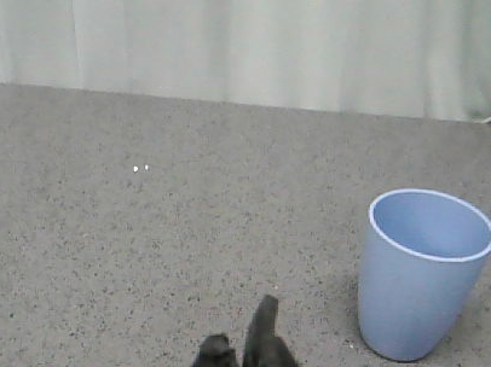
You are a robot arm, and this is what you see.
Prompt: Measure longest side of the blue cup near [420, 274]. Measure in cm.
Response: 11.9 cm

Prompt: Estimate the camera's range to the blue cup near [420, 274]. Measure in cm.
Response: 35.6 cm

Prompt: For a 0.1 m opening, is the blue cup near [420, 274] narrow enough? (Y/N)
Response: Y

